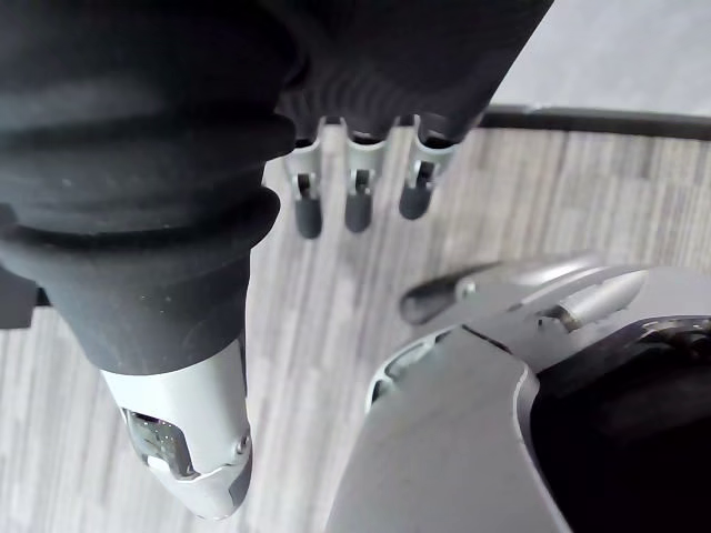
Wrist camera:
- Can you tell if pixel (130, 374) is more than 6 inches away from the camera? (Y/N)
- N
- What depth would a depth sensor at the camera report for pixel (440, 508) in inches?
- 2.7 inches.
- am i right that pixel (139, 359) is further from camera than pixel (63, 399)
(Y/N)
- N
